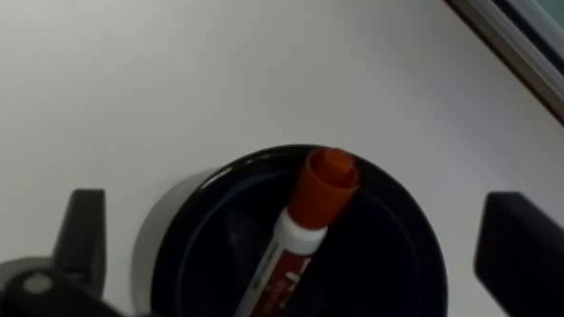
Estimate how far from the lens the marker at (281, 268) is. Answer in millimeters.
Roughly 254 millimeters.
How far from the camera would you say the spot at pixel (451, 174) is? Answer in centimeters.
Its depth is about 36.5 centimeters.
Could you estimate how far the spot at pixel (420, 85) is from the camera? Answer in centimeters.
I'd say 36.2 centimeters.
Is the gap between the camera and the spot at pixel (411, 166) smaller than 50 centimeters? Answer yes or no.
yes
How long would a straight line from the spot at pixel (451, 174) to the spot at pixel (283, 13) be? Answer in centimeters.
About 11.5 centimeters.
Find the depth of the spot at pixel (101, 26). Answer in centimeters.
Its depth is about 31.1 centimeters.
